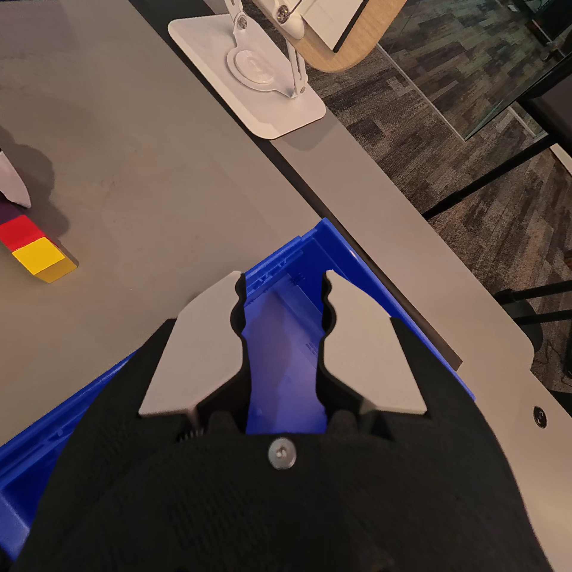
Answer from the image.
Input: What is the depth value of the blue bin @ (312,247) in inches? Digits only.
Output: 9.4
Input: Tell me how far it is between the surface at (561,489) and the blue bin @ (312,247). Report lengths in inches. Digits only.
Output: 23.2
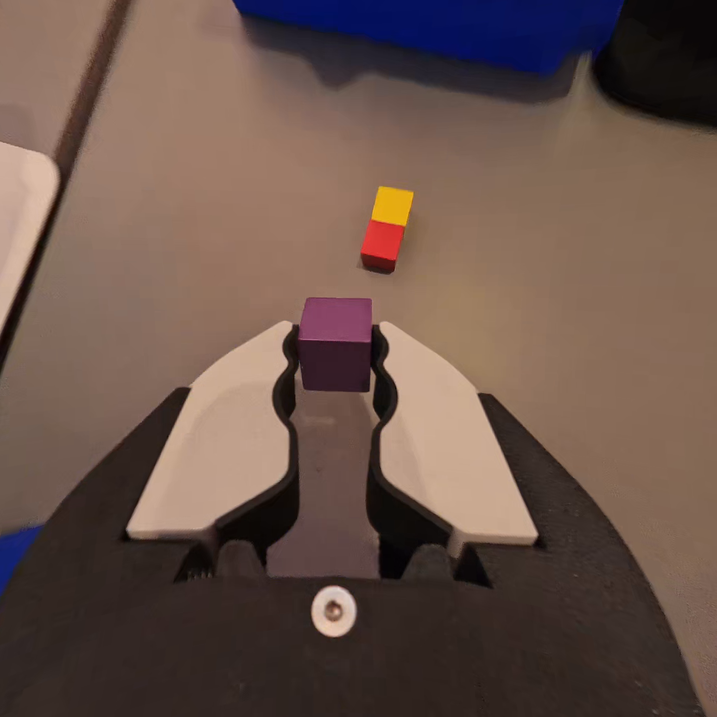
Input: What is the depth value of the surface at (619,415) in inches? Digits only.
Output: 10.4
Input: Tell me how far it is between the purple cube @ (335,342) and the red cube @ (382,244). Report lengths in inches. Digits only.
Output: 6.3
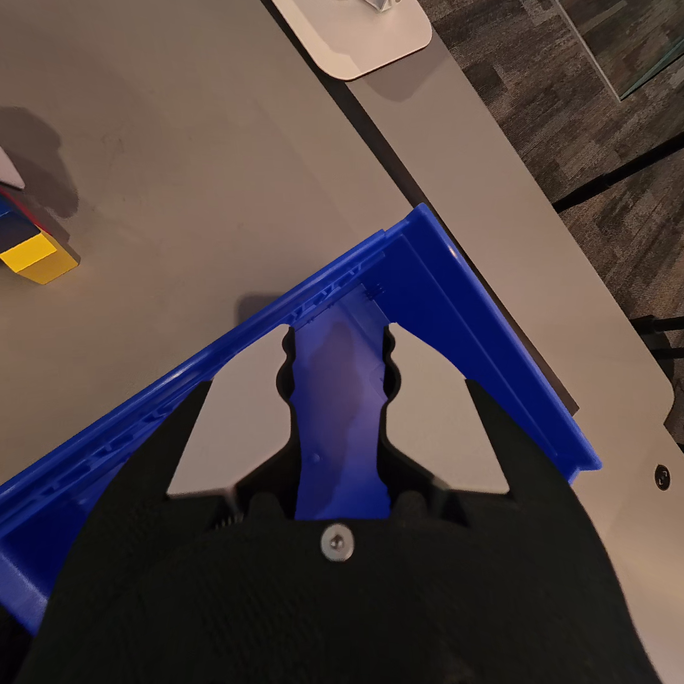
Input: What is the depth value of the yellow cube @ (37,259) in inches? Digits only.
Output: 6.9
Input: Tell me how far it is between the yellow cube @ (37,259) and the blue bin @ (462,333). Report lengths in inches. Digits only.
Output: 11.0
